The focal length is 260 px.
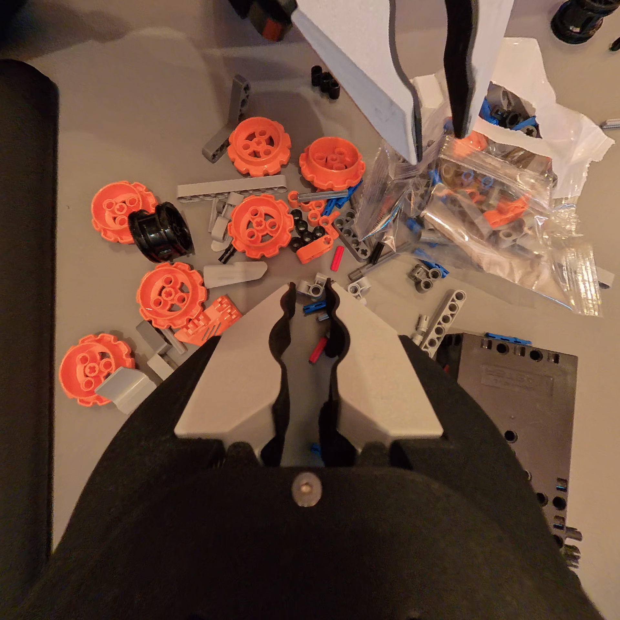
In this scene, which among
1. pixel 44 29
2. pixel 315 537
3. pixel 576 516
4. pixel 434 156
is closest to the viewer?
pixel 315 537

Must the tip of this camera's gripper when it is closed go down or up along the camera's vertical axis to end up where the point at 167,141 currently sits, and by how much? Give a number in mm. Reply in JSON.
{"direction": "up", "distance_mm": 100}

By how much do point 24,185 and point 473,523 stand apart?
0.855ft

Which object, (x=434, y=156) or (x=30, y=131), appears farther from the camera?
(x=30, y=131)

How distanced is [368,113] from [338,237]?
2.96 inches

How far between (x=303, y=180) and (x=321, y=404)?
0.465 feet

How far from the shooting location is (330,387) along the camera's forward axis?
152 millimetres

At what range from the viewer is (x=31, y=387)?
0.147m

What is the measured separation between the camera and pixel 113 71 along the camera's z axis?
0.611 feet

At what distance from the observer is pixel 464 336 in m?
0.130

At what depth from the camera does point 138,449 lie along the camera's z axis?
0.195 ft

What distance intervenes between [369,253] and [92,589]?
0.155m

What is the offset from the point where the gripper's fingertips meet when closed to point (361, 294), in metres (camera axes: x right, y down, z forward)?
(0.031, 0.005, 0.007)

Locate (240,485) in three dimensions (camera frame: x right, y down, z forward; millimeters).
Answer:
(-13, 33, 50)

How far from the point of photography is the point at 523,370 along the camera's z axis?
12.7 cm

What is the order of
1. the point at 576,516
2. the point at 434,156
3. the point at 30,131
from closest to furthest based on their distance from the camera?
the point at 434,156
the point at 576,516
the point at 30,131

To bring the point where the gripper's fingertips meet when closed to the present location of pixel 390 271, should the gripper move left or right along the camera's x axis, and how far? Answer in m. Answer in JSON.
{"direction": "right", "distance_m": 0.050}

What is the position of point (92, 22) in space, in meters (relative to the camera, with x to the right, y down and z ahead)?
(-0.161, -0.212, 0.192)

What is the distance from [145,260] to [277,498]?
16.7 cm

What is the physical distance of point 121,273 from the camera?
0.541ft

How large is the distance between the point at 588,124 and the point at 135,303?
283 millimetres

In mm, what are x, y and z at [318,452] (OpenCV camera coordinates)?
(5, 78, 144)

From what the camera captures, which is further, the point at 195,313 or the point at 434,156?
the point at 195,313

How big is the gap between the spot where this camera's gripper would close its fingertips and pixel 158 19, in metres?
0.232

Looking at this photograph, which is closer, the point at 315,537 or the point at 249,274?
the point at 315,537

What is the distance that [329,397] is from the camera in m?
0.145

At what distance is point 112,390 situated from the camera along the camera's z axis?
0.454ft
